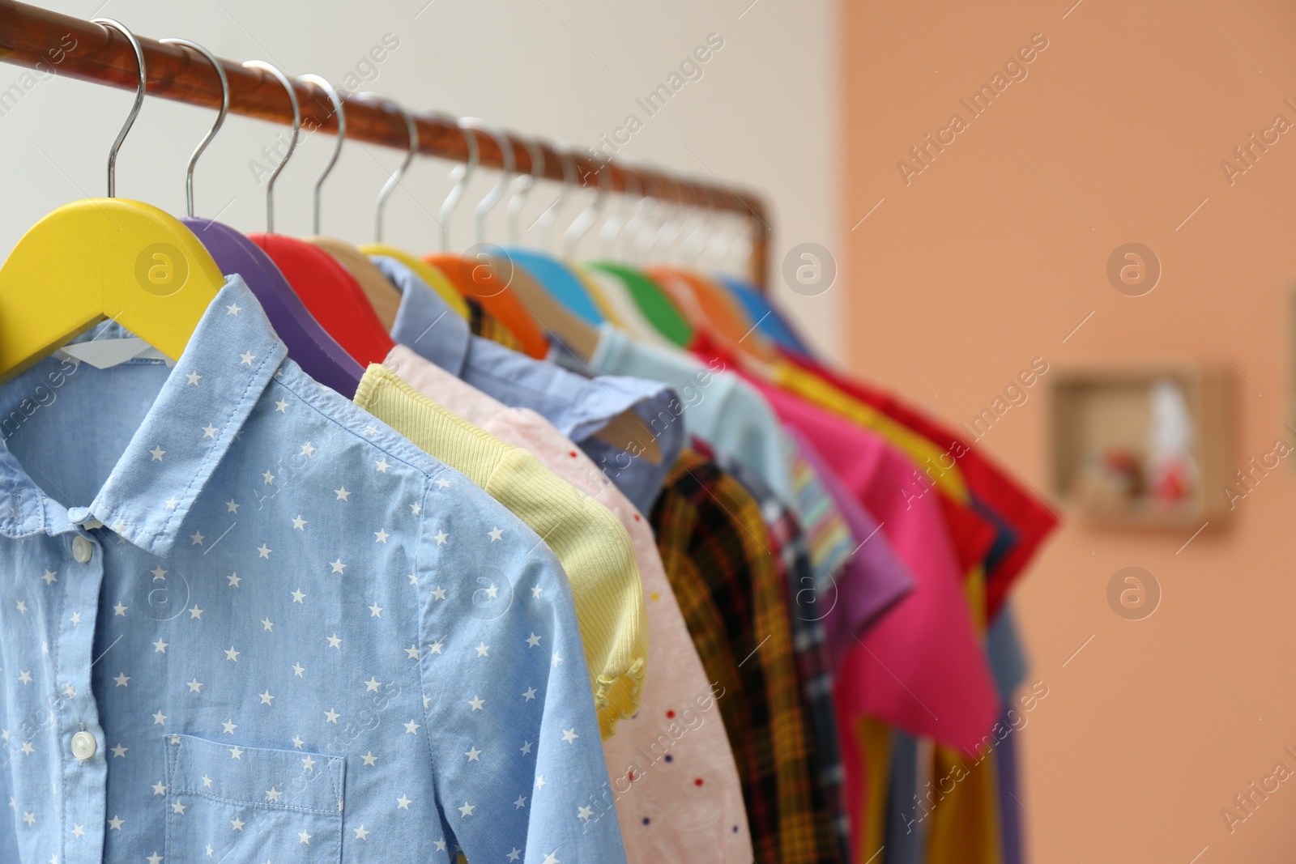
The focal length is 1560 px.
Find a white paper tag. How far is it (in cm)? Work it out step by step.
Position in the image: (113, 351)
Opposite edges: (60, 351), (170, 358)
Span in pixels = sqrt((170 - 60)**2 + (358 - 351)**2) = 110 px
Physical span ~ 6.4 cm
Depth = focal length * physical span / span in pixels = 1560 * 6.4 / 110 = 90.8 cm
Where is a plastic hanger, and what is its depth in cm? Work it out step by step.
Position in the image: (266, 272)
Opposite edges: (162, 39), (349, 397)
Span in pixels = sqrt((349 - 162)**2 + (397 - 39)**2) = 404 px
Physical span ~ 22.8 cm
Depth = focal length * physical span / span in pixels = 1560 * 22.8 / 404 = 88.0 cm
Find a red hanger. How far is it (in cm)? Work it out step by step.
Position in the image: (330, 295)
Opposite edges: (265, 233), (385, 358)
Span in pixels = sqrt((385 - 265)**2 + (358 - 233)**2) = 173 px
Physical span ~ 10.4 cm
Depth = focal length * physical span / span in pixels = 1560 * 10.4 / 173 = 93.8 cm
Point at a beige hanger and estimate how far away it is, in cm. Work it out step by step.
Position in the image: (582, 347)
Opposite edges: (499, 257), (658, 464)
Span in pixels = sqrt((658 - 499)**2 + (464 - 257)**2) = 261 px
Physical span ~ 18.9 cm
Depth = focal length * physical span / span in pixels = 1560 * 18.9 / 261 = 113.0 cm
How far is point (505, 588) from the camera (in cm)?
81.9
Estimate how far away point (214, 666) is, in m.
0.865
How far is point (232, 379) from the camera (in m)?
0.846
